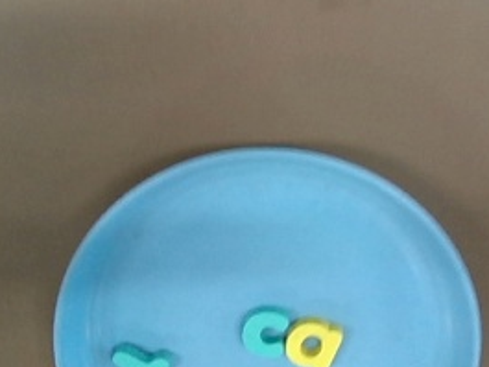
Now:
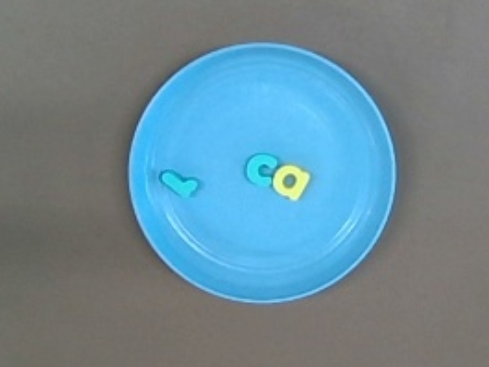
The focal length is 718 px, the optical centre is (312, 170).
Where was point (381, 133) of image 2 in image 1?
[451, 268]
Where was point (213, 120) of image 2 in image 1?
[179, 267]
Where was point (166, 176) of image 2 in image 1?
[120, 355]
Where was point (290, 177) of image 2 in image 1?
[312, 341]
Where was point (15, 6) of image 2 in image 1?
out of view
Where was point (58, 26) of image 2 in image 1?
out of view
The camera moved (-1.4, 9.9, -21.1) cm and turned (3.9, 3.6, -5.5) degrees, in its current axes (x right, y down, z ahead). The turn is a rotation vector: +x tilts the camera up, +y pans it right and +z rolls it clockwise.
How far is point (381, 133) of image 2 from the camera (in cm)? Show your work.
Match in image 1: (451, 268)
Lens distortion: small
With the camera's turn undone = (451, 268) rotated by (-3.9, -3.6, 5.5) degrees = (394, 328)
Disparity in y = 328 - 133 = 195 px
Pixels from centre = 328 - 170 = 158 px
Depth = (focal length * move down - pixels from centre * move ahead) / disparity = (718 * 9.9 - 158 * (-21.1)) / 195 = (7108.2 - (-3333.8)) / 195 = 10442 / 195 = 53.5 cm
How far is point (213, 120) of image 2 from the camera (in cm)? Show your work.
Match in image 1: (179, 267)
Lens distortion: small
With the camera's turn undone = (179, 267) rotated by (-3.9, -3.6, 5.5) degrees = (119, 303)
Disparity in y = 303 - 120 = 183 px
Pixels from centre = 303 - 170 = 133 px
Depth = (focal length * move down - pixels from centre * move ahead) / disparity = (718 * 9.9 - 133 * (-21.1)) / 183 = (7108.2 - (-2806.3)) / 183 = 9914.5 / 183 = 54.2 cm
